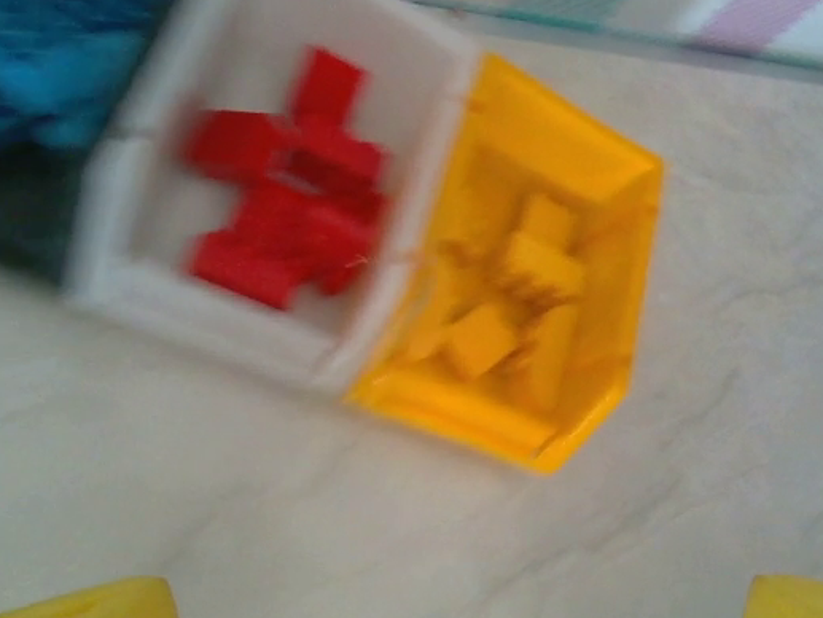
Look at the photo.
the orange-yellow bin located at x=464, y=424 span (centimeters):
18.5
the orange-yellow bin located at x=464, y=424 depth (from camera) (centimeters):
31.8
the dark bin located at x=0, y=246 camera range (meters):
0.277
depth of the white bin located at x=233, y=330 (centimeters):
27.7
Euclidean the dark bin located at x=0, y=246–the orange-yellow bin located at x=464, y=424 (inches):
9.0
